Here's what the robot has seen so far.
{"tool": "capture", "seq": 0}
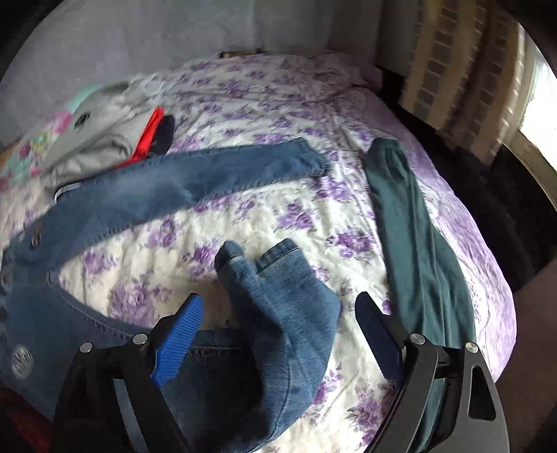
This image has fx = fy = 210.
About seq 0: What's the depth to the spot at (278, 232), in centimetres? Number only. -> 23.7
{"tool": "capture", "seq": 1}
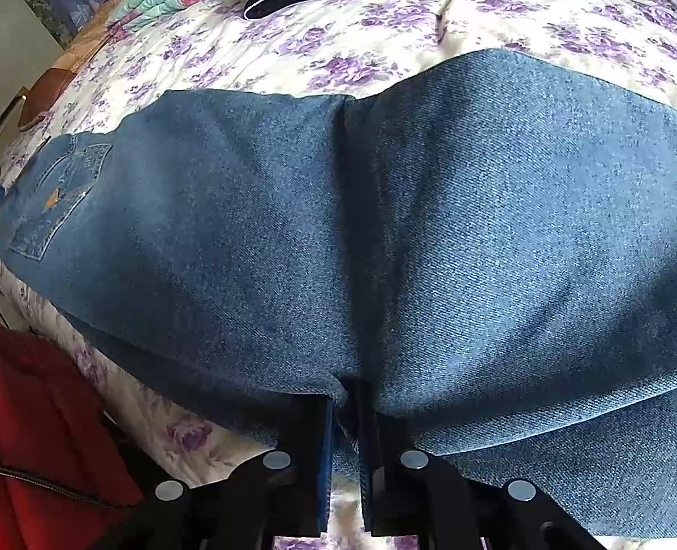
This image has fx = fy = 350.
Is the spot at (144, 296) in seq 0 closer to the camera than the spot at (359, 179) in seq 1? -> No
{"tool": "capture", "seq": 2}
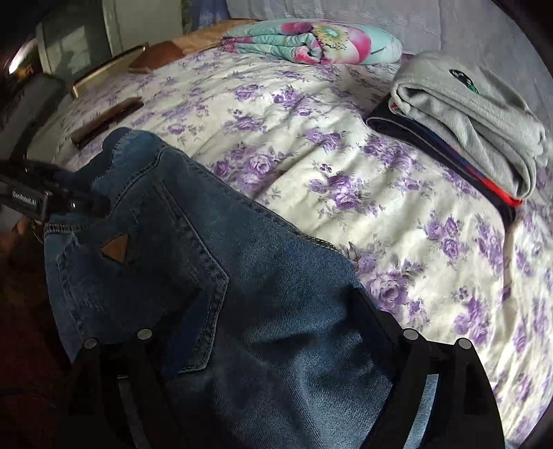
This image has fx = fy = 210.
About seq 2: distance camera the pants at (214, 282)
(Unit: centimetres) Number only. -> 10.8
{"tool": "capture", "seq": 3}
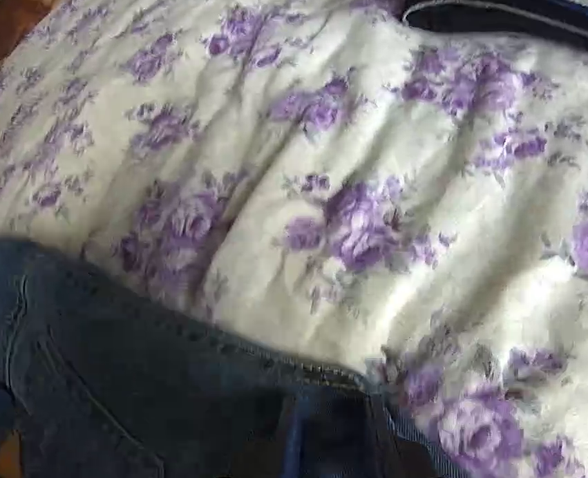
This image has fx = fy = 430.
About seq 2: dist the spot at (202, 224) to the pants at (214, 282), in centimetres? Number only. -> 3.7
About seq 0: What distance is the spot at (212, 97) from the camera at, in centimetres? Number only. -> 48.1
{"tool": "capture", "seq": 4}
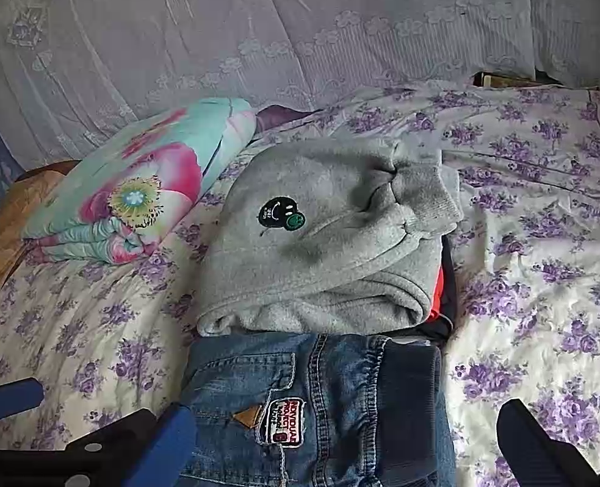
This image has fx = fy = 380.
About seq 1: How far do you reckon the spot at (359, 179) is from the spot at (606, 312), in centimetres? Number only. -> 9.6
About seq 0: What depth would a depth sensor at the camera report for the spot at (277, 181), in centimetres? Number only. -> 28.4
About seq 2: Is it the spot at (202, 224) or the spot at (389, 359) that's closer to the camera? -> spot at (389, 359)
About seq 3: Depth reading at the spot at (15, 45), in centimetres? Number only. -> 52.8
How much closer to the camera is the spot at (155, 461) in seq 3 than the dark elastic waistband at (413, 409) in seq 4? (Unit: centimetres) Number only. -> 9.3
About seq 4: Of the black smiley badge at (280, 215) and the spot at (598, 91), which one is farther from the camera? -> spot at (598, 91)
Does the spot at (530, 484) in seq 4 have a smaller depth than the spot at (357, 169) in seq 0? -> Yes
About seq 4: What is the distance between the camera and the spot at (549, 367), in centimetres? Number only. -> 27.7
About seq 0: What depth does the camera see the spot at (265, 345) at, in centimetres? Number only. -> 12.9
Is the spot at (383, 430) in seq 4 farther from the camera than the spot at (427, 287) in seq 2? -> Yes
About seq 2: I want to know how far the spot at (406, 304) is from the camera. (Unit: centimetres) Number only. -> 11.3
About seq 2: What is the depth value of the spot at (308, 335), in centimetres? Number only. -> 9.7
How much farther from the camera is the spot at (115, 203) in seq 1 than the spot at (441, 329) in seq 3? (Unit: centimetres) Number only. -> 2.7
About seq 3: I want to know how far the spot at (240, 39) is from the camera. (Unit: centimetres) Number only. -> 26.2
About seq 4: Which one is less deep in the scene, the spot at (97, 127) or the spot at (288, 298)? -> spot at (288, 298)
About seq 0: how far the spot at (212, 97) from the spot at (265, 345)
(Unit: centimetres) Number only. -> 60.3
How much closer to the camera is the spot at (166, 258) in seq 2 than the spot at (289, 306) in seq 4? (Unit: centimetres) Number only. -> 20.9
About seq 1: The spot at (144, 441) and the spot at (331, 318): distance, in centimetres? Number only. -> 11.0
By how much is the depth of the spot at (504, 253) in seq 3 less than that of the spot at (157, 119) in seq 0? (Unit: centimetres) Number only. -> 18.3
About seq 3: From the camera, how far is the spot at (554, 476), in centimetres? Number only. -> 8.7
